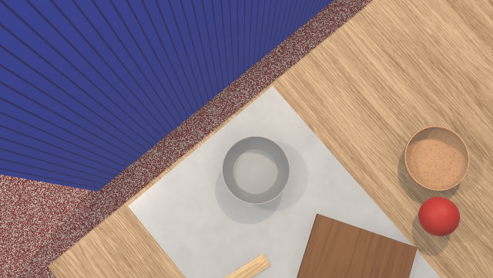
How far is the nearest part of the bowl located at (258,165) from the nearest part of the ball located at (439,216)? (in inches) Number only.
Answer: 7.7
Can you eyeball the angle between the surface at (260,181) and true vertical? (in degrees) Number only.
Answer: 90
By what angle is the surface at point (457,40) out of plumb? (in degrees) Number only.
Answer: 90
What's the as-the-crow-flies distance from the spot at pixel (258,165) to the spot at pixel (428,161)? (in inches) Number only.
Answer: 10.2
